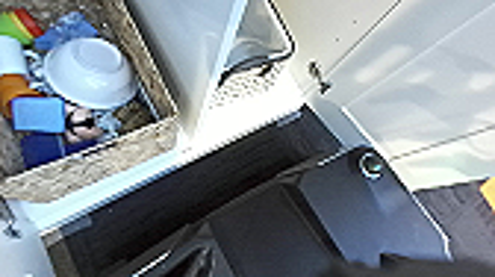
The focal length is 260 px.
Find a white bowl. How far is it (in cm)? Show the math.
Position in the image: (92, 69)
Edge pixels: (67, 98), (117, 48)
Size in pixels = sqrt((117 - 67)**2 + (98 - 48)**2) = 71 px
Real size ~ 14.7 cm
Depth = focal length * real size / size in pixels = 260 * 14.7 / 71 = 53.8 cm
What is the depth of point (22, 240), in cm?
47.8
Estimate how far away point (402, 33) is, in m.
0.524
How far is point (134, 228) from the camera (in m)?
0.672
